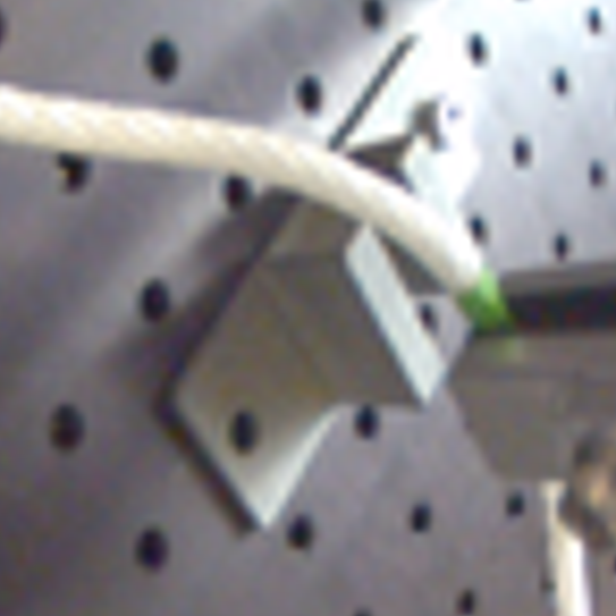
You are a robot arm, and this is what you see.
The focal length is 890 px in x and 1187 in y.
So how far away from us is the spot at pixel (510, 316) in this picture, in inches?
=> It's roughly 5.5 inches from the lens.
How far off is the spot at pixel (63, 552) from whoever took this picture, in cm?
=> The spot at pixel (63, 552) sits about 15.0 centimetres away.
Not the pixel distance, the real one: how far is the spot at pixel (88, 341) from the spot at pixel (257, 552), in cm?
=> Best guess: 4.8 centimetres.
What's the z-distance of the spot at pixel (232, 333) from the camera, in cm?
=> 16.7 centimetres or so.
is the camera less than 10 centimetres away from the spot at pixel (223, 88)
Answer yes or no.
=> no
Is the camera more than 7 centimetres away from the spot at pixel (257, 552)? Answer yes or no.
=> yes
